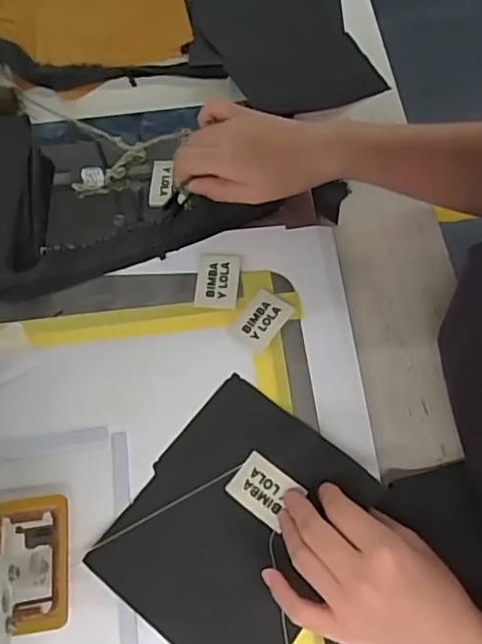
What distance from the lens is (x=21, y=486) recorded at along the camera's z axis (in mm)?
392

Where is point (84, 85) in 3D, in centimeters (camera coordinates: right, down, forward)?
(-16.2, -24.5, 56.9)

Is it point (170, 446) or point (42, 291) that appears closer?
point (170, 446)

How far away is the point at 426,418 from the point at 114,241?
29.6 centimetres

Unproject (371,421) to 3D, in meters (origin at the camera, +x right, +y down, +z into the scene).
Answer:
(0.102, 0.078, 0.420)

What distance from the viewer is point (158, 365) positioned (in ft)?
1.397

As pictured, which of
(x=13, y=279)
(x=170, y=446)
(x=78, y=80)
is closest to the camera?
(x=170, y=446)

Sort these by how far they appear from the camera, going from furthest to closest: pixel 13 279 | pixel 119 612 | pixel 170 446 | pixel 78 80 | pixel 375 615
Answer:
pixel 78 80 > pixel 13 279 > pixel 170 446 > pixel 119 612 > pixel 375 615

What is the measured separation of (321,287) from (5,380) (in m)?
0.261

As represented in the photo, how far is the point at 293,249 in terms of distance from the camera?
0.471m

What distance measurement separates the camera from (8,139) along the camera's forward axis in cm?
46.6

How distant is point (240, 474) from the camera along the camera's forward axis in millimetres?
386

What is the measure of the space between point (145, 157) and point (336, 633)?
41.3 cm

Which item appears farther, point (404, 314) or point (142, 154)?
point (142, 154)

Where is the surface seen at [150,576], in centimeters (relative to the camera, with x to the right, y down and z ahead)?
(-6.0, 16.8, 36.2)

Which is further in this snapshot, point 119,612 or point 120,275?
point 120,275

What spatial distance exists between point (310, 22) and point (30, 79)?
31.0cm

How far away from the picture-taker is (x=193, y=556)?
1.207ft

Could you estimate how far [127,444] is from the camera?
1.320 ft

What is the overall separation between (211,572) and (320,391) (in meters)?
0.150

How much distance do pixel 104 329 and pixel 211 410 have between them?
4.28 inches

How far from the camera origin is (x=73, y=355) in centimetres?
43.0

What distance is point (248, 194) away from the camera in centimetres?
44.1
